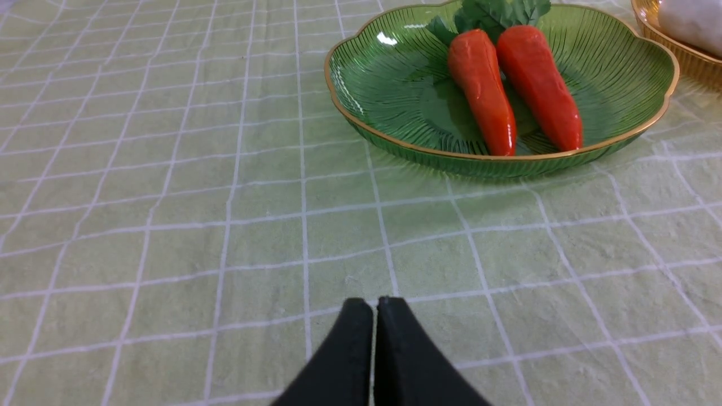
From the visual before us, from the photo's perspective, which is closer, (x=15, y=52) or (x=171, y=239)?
(x=171, y=239)

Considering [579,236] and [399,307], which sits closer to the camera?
[399,307]

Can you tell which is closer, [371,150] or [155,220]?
[155,220]

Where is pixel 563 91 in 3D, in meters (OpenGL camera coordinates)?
(0.141, 0.083, -0.359)

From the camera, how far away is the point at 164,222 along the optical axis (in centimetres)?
32.9

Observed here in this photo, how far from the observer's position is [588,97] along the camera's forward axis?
0.399 metres

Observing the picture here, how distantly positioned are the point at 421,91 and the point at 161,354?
28.5cm

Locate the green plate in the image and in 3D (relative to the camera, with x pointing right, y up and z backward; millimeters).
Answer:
(389, 85), at (22, 104, -427)

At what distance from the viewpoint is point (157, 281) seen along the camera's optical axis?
292mm

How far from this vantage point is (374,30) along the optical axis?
1.438 ft

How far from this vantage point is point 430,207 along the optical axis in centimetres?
32.1

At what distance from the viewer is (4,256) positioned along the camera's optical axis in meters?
0.315

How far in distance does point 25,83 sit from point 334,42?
299 millimetres

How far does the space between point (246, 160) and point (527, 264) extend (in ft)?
0.691

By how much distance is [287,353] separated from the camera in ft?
0.823

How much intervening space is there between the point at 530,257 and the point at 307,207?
141 mm

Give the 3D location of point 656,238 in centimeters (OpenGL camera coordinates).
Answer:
(16.6, -1.6, -29.0)

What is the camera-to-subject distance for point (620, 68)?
15.71 inches
